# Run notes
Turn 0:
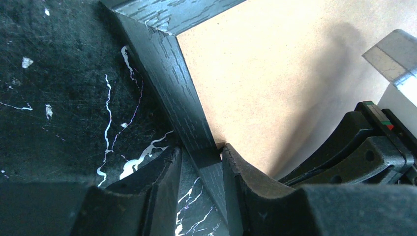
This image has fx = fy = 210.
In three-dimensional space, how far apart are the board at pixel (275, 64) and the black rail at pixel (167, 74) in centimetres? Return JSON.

{"estimate_cm": 7}

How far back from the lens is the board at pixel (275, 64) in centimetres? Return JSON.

{"estimate_cm": 13}

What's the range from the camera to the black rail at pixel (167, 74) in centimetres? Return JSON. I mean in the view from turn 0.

{"estimate_cm": 10}

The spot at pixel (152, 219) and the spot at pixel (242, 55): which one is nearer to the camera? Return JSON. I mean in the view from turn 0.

{"estimate": "spot at pixel (152, 219)"}

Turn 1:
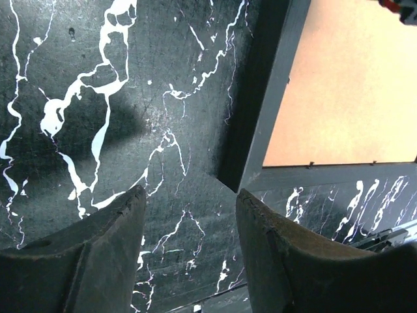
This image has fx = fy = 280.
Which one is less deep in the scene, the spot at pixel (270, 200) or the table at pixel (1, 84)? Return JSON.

{"estimate": "table at pixel (1, 84)"}

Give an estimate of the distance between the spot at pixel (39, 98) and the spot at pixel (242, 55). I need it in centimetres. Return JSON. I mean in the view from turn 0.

{"estimate_cm": 10}

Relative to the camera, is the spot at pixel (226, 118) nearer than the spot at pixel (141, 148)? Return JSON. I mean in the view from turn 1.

{"estimate": false}

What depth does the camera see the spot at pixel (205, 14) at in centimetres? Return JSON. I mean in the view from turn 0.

{"estimate_cm": 10}

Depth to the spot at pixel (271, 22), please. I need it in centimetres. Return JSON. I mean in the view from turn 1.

{"estimate_cm": 19}

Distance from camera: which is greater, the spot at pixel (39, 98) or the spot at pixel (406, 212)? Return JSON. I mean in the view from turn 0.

{"estimate": "spot at pixel (39, 98)"}

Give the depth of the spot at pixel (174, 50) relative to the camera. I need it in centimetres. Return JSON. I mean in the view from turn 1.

{"estimate_cm": 17}

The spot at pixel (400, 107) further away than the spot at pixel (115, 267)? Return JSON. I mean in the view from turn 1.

{"estimate": true}

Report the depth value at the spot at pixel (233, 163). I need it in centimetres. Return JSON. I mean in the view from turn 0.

{"estimate_cm": 10}

